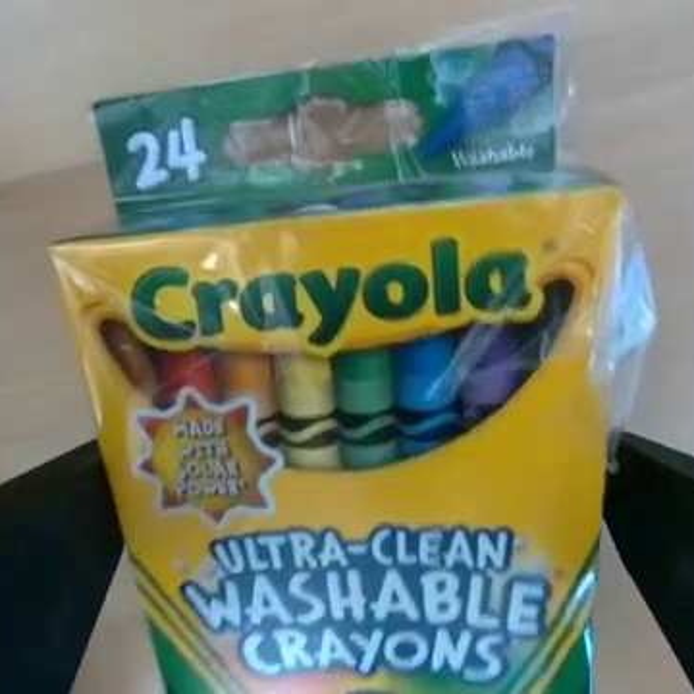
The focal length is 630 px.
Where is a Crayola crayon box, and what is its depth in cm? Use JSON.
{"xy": [344, 336], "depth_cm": 8.1}
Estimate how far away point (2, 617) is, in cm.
7.0
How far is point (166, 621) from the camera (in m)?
0.100
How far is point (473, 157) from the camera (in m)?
0.097
